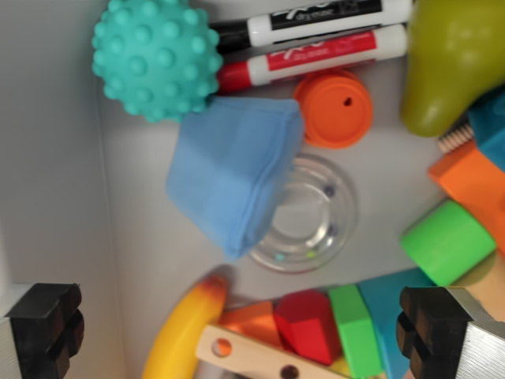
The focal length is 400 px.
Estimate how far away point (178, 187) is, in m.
0.237
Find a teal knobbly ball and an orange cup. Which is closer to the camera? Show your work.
Teal knobbly ball: at (156, 59), depth ≈ 19.5 cm
Orange cup: at (335, 102), depth ≈ 22.9 cm
Comparison: 19.5 < 22.9
Answer: teal knobbly ball
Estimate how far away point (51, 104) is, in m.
0.201
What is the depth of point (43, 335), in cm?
9.1
